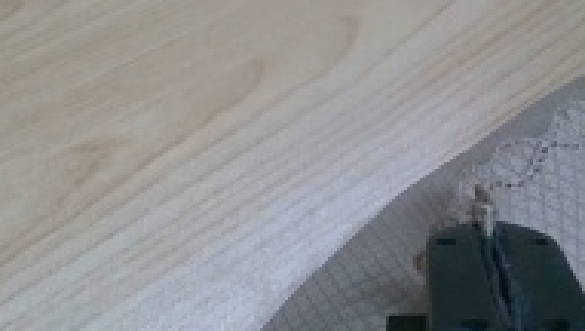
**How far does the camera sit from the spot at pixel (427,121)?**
The depth is 18.7cm.

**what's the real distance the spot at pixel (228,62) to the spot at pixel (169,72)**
Close to 1.6cm.

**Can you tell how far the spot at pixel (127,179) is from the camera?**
Close to 17.4cm.

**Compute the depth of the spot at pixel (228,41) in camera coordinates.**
Depth: 20.2cm.

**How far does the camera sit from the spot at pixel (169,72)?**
Its depth is about 19.5cm.

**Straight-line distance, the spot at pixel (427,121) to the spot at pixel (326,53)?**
Best guess: 3.7cm.

